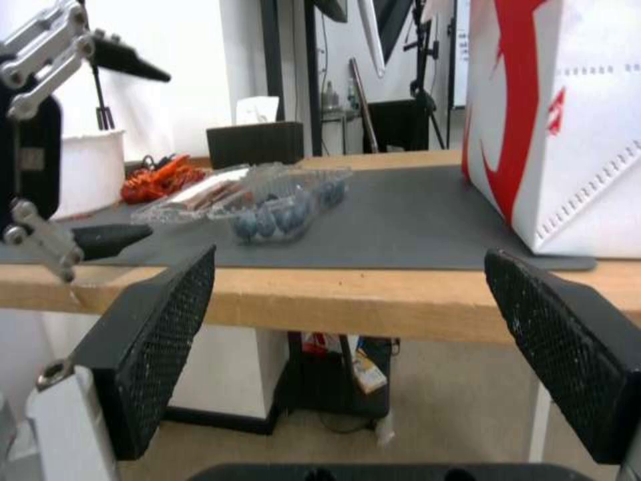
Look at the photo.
Tell me the distance between the surface at (157,358) and the surface at (250,244). (in cm)
About 23.7 centimeters apart.
How much distance separates the camera from the surface at (101,48)? (in cm)
I'd say 22.3 centimeters.
Tell me the distance between the camera and the surface at (322,212). (in cm)
Maybe 39.8 centimeters.
How far away does the surface at (253,380) sit from the point where this was shot? (in cm)
Approximately 114.3 centimeters.
